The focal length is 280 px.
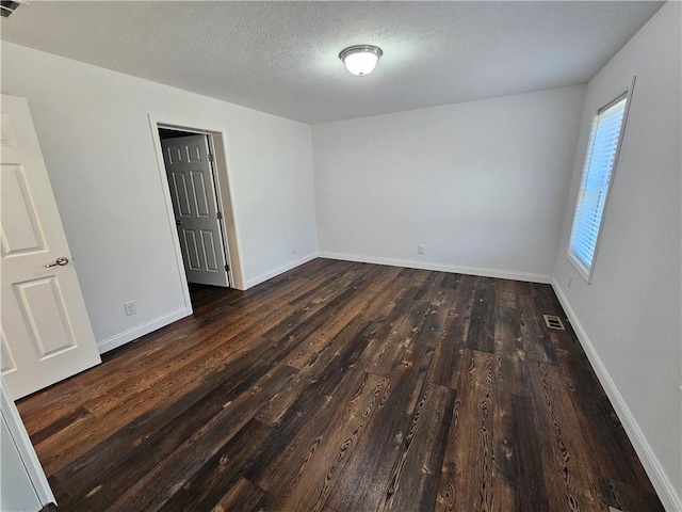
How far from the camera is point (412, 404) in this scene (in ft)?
6.08

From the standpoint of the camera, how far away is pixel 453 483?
137cm

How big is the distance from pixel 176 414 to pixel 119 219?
1.78 meters

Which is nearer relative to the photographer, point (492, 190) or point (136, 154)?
point (136, 154)

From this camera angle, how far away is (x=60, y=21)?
1.67 metres

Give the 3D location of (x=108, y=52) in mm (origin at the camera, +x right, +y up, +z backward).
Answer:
(-1703, 1485, -2061)

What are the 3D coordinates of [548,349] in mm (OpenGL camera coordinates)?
(1768, -795, -2402)

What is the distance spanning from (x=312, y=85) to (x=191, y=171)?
6.42 feet

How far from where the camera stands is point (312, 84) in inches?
112

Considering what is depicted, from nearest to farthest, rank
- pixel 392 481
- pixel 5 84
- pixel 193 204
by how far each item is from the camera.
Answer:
pixel 392 481 → pixel 5 84 → pixel 193 204

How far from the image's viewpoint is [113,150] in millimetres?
2443

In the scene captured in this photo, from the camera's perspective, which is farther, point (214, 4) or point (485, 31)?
point (485, 31)

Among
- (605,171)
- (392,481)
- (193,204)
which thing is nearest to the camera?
(392,481)

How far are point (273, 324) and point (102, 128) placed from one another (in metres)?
2.28

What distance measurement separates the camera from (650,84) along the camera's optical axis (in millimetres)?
1764

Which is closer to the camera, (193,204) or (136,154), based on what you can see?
(136,154)

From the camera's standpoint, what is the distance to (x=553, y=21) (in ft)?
5.90

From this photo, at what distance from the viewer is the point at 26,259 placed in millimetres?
1948

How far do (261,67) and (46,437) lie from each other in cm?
299

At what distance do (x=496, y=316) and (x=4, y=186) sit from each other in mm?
4127

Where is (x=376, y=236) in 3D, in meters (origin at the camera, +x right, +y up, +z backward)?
(0.62, 0.34, -4.86)

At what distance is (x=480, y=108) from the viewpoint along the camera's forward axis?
368cm

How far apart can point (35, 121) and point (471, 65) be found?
345cm
